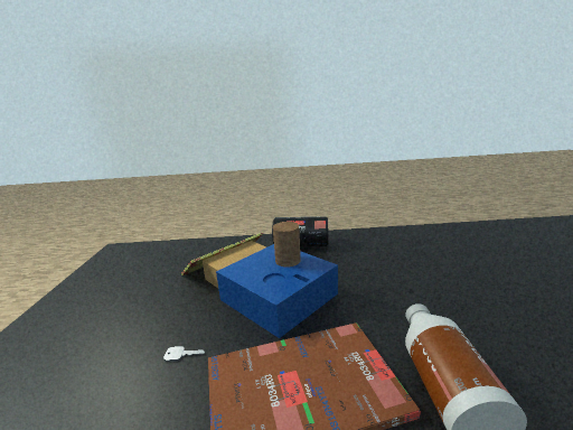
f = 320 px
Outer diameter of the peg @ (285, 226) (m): 0.043
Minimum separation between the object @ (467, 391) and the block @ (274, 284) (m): 0.126
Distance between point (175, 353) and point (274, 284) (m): 0.162
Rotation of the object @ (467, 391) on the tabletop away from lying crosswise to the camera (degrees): 90
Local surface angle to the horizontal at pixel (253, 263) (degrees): 0
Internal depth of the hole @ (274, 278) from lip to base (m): 0.004
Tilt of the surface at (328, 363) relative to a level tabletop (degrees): 0
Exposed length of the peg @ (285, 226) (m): 0.063
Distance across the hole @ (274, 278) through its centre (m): 0.034
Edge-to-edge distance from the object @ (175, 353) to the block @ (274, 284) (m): 0.084
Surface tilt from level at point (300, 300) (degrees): 90
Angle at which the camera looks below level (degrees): 20
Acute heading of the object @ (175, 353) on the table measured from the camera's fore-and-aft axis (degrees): 88
